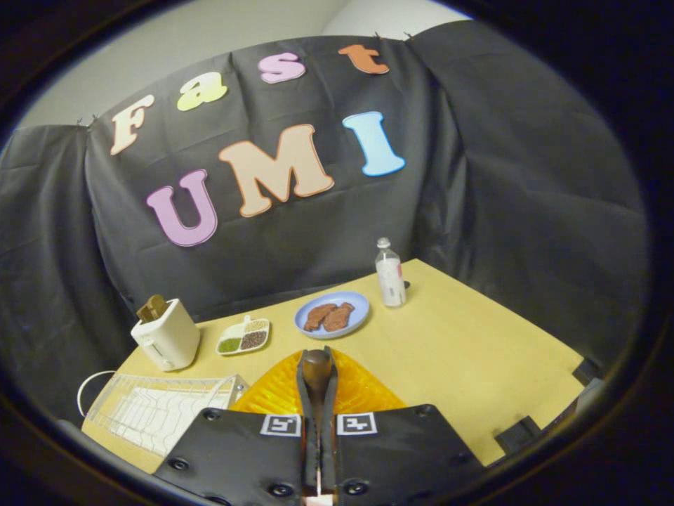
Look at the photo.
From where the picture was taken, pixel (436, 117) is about 80 cm away.
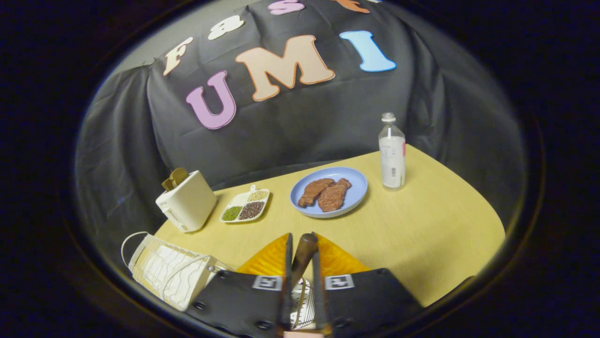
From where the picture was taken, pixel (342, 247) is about 24 cm away.
